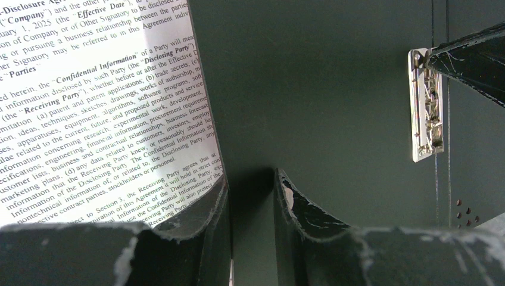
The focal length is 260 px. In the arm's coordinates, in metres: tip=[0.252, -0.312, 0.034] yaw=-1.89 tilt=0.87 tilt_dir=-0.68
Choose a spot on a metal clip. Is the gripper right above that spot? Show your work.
Metal clip: at (426, 110)
Going straight down, the gripper lands at: (249, 173)
Error right in the image: about 0.176 m
Error up in the image: about 0.040 m
Image right, in the arm's axes = (cos(yaw), sin(yaw)) = (cos(-1.89), sin(-1.89)) = (-0.314, -0.949)
Image up, in the arm's axes = (-sin(yaw), cos(yaw)) = (0.949, -0.314)
Move = error right * image right + error up * image up = 0.176 * (-0.314, -0.949) + 0.040 * (0.949, -0.314) = (-0.017, -0.180) m
Goal = tip + move = (0.252, -0.312) + (-0.017, -0.180) = (0.235, -0.492) m
Length of the move = sqrt((-0.017)^2 + (-0.180)^2) = 0.181 m
Lined up (within 0.02 m)? 0.181 >= 0.02, so no
